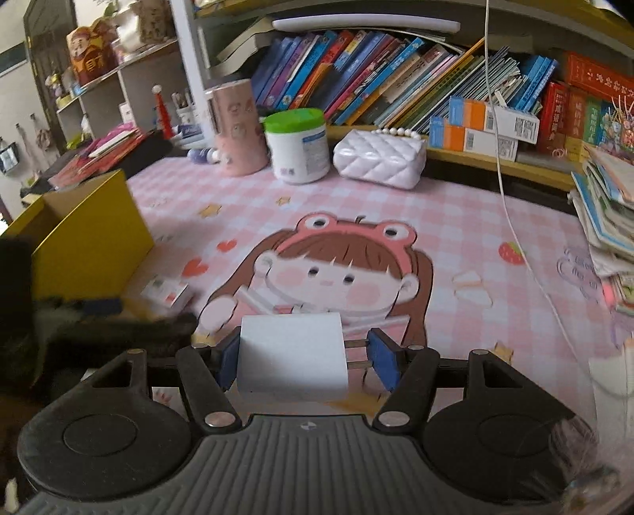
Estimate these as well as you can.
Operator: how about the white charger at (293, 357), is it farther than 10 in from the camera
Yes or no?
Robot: no
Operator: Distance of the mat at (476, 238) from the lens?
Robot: 29.4 cm
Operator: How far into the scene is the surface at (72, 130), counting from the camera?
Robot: 102.8 cm
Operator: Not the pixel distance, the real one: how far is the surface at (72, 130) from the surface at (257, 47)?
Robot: 127.2 cm
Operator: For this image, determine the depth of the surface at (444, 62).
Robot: 34.8 cm
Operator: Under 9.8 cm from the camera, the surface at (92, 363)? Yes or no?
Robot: no
